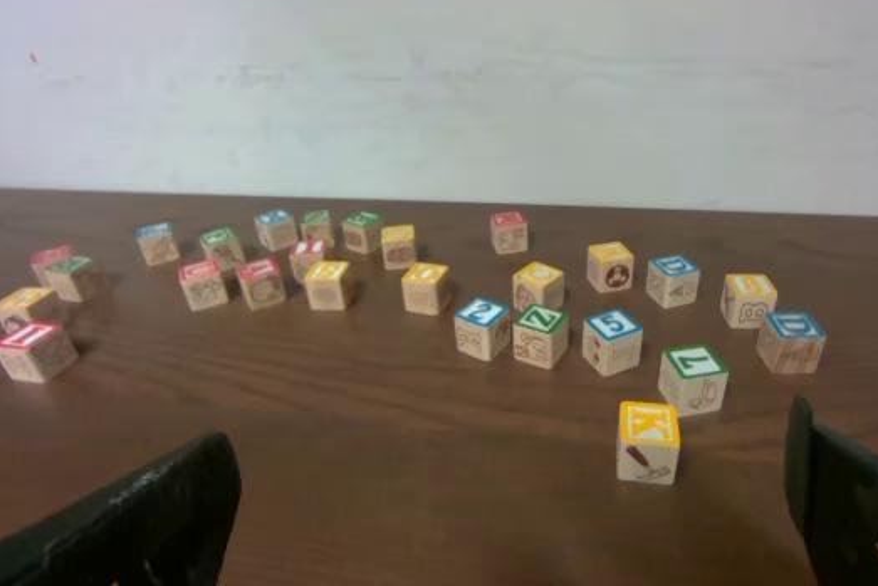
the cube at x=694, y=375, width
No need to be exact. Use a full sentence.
To fit around the cube at x=694, y=375, the fingers should spread 4 centimetres.
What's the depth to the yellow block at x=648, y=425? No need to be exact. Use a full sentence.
The distance from the camera to the yellow block at x=648, y=425 comes out to 29 centimetres.
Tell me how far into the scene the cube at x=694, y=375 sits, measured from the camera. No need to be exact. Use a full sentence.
From the viewpoint of this photo, the cube at x=694, y=375 is 32 centimetres away.
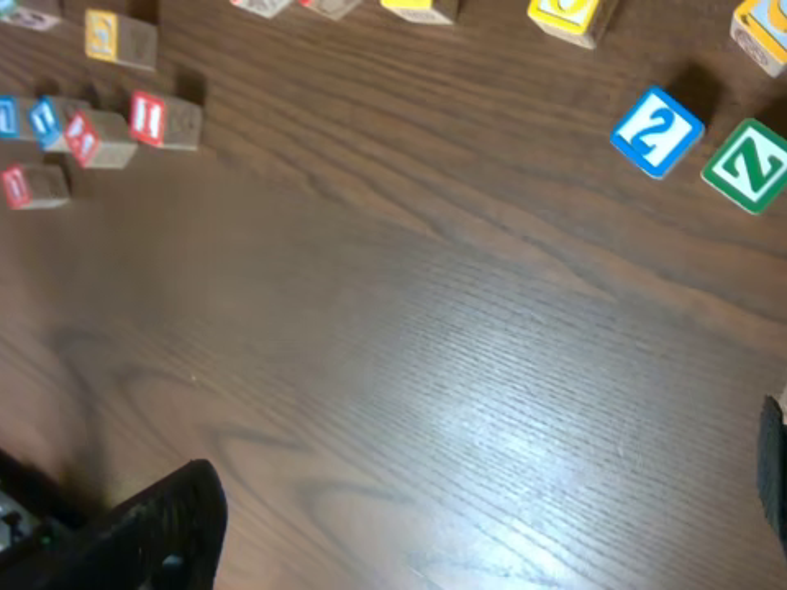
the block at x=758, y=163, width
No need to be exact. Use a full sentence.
To fit around the block at x=758, y=163, the fingers should spread 3 centimetres.
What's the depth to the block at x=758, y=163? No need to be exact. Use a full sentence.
The distance from the camera to the block at x=758, y=163 comes out to 22 centimetres.
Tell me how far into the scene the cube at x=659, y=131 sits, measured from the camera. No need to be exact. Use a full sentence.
From the viewpoint of this photo, the cube at x=659, y=131 is 23 centimetres away.
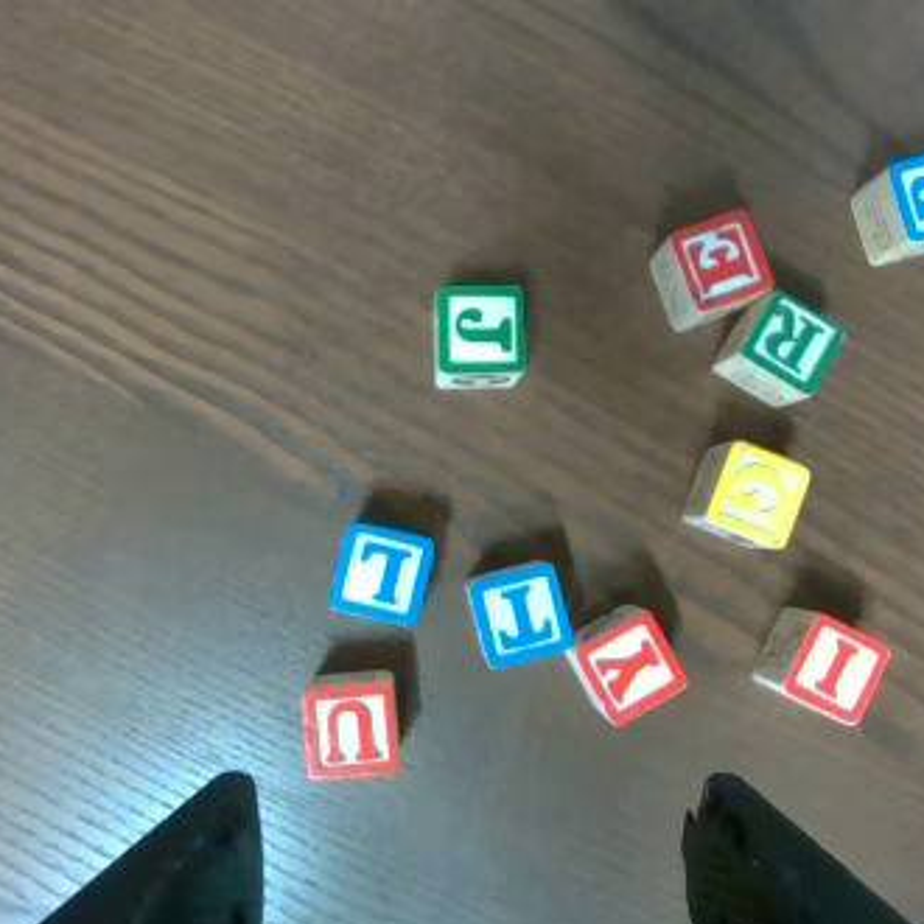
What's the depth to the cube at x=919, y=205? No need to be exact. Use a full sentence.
The distance from the camera to the cube at x=919, y=205 comes out to 32 centimetres.
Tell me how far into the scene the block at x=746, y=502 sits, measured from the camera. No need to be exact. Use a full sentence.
From the viewpoint of this photo, the block at x=746, y=502 is 31 centimetres away.
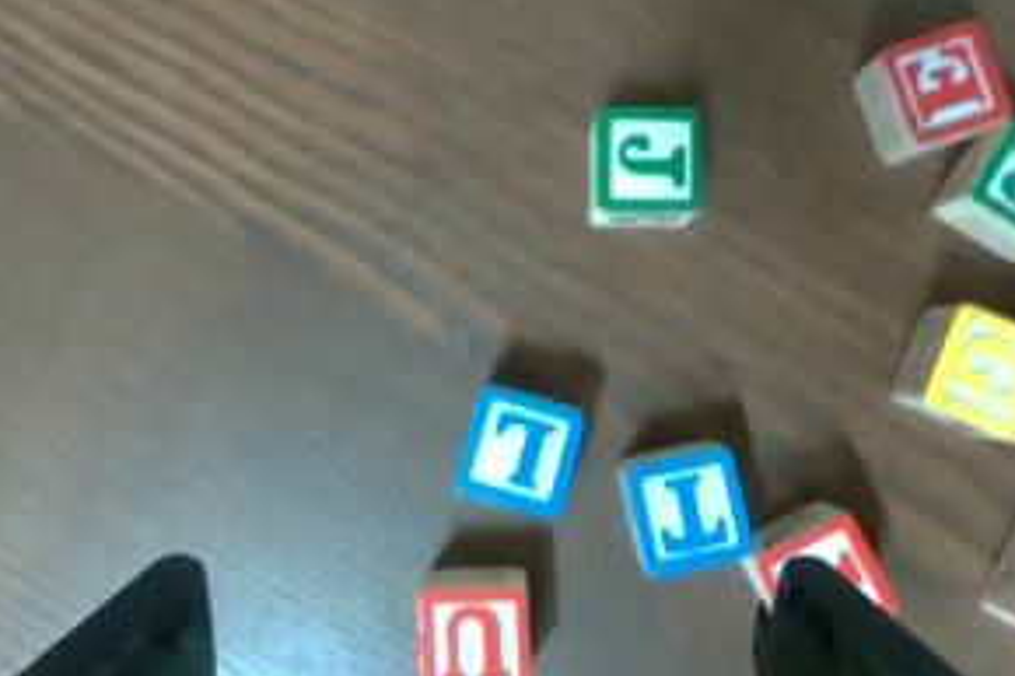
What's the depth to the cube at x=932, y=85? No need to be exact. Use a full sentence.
The distance from the camera to the cube at x=932, y=85 comes out to 32 centimetres.
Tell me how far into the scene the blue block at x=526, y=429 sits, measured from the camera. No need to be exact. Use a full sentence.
From the viewpoint of this photo, the blue block at x=526, y=429 is 32 centimetres away.
